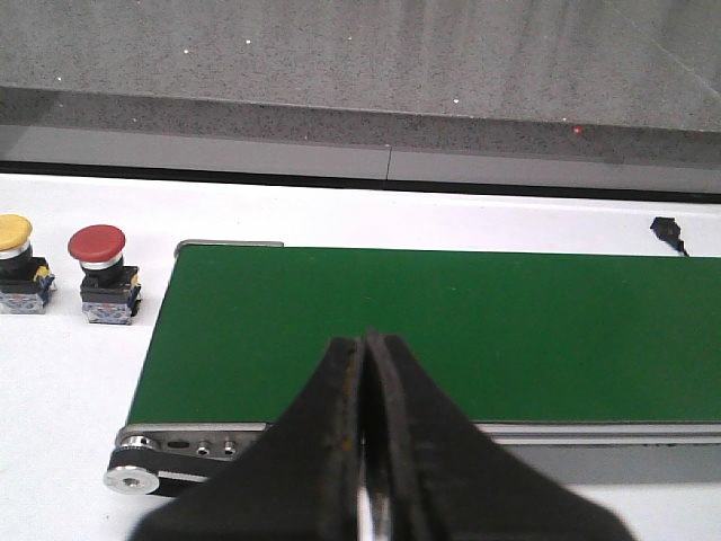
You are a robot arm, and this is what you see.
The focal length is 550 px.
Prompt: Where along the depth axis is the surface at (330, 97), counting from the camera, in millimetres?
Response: roughly 559 mm

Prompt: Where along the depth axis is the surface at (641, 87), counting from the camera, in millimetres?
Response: roughly 641 mm

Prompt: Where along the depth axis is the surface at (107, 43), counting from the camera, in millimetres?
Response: roughly 615 mm

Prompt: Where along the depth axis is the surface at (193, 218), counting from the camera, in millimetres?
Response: roughly 549 mm

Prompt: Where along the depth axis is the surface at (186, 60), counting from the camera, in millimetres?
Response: roughly 598 mm

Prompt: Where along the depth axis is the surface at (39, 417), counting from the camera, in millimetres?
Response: roughly 373 mm

